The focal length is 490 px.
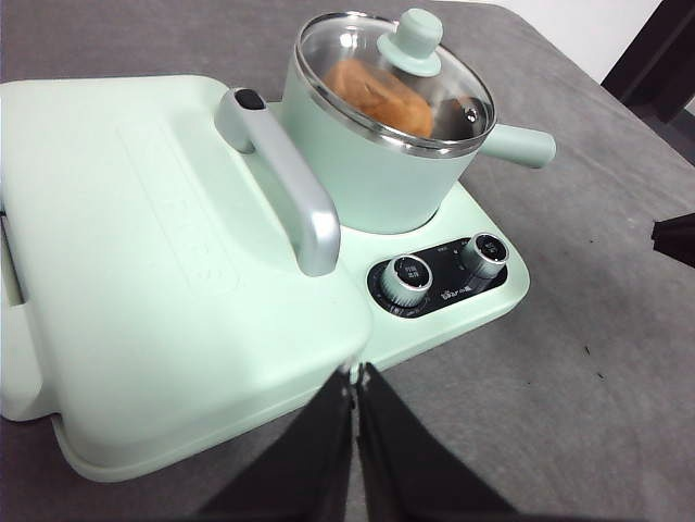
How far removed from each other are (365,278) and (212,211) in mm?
114

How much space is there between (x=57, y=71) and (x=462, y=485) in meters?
0.530

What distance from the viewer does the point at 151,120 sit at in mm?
334

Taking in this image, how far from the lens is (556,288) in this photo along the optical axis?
1.640 feet

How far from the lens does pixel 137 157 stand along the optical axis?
30.9 cm

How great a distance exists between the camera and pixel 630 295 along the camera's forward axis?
1.744 feet

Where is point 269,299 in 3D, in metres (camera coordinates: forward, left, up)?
(0.275, 0.048, -0.021)

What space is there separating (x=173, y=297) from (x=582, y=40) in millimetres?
1349

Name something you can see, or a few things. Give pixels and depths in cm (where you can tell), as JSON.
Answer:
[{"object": "orange-brown potato", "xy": [375, 97], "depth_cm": 36.1}, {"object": "glass lid", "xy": [393, 79]}, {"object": "chrome handle", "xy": [288, 179], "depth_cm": 28.8}]

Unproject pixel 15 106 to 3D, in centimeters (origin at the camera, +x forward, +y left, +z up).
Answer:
(30.4, 20.9, 9.6)

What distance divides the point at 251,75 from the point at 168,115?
0.244m

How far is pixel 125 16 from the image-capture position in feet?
1.803

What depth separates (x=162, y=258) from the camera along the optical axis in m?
0.269

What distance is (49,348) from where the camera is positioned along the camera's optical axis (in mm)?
226

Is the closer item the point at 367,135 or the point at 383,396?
the point at 383,396

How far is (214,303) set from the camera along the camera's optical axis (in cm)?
26.2

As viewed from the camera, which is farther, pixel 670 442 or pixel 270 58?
pixel 270 58

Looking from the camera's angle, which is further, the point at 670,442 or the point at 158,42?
the point at 158,42
